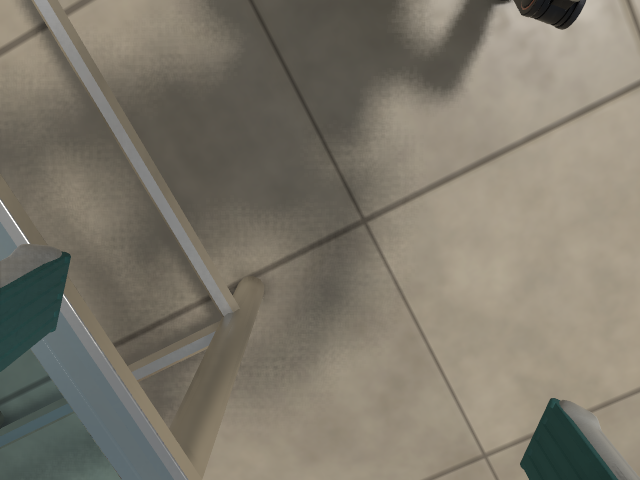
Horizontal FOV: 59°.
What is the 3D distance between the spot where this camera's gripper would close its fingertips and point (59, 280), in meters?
0.07

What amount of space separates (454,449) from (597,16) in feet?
3.02

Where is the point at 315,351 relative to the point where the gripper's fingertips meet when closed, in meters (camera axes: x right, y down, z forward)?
(-0.005, 0.200, 1.037)

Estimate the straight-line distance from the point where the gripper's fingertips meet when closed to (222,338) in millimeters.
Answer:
729

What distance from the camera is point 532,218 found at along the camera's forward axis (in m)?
1.12

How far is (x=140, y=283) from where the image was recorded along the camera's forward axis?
1174 millimetres

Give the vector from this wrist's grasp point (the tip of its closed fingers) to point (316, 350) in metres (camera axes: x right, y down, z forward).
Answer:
(-0.003, 0.198, 1.037)

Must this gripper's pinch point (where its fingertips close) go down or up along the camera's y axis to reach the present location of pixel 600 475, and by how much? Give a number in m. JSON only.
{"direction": "down", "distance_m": 0.021}

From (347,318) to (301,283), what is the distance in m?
0.12

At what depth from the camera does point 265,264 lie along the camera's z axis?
1159mm

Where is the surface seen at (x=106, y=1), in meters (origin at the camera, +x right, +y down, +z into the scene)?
(-0.389, -0.434, 1.037)

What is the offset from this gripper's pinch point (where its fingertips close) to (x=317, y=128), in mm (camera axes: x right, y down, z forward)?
(0, -249, 919)

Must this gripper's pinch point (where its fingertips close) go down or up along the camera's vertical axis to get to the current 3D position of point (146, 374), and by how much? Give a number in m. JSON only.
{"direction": "down", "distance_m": 0.202}

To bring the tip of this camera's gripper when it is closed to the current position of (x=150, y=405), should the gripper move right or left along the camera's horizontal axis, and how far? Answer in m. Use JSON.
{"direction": "left", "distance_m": 0.135}

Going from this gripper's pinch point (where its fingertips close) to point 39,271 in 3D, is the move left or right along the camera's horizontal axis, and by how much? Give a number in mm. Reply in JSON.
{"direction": "left", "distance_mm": 67}

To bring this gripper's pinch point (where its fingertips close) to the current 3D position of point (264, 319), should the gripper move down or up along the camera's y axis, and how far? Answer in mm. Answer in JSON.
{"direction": "down", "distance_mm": 130}

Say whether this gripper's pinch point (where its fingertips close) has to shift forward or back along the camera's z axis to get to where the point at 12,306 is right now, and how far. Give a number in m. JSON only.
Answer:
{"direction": "back", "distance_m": 0.035}

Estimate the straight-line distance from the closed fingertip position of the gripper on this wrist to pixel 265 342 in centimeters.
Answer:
105.6

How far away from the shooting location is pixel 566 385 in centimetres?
121.5

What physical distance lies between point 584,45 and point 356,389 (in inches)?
31.91
